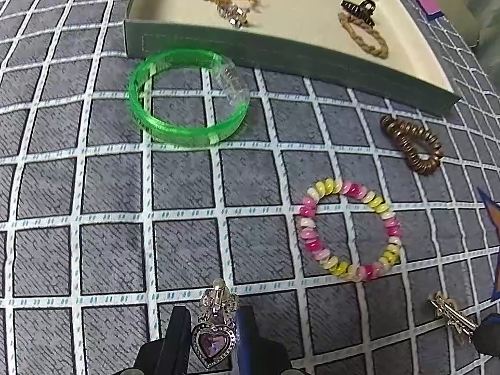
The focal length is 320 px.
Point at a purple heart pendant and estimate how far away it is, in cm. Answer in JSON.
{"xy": [213, 342], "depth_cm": 12.5}
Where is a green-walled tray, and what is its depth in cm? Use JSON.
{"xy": [262, 47], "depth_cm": 19.0}
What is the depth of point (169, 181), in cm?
17.3
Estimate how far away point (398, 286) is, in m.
0.178
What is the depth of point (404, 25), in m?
0.266
